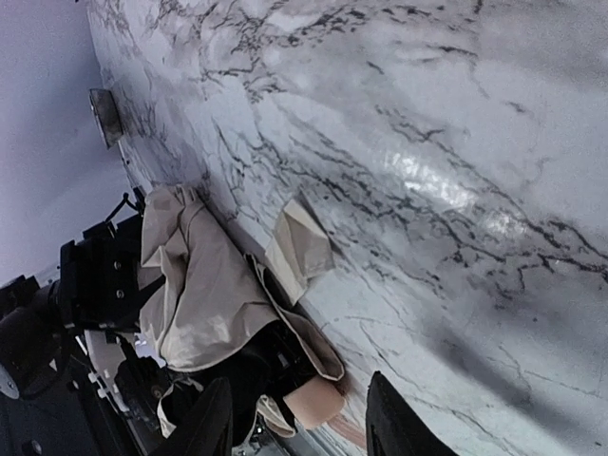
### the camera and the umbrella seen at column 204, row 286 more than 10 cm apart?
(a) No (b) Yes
b

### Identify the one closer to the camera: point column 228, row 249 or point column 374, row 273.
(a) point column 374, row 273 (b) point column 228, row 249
a

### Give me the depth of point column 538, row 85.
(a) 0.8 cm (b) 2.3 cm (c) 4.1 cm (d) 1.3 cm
c

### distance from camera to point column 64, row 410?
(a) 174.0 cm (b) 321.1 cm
b

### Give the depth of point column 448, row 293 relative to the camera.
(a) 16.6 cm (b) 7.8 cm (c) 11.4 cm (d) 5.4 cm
b

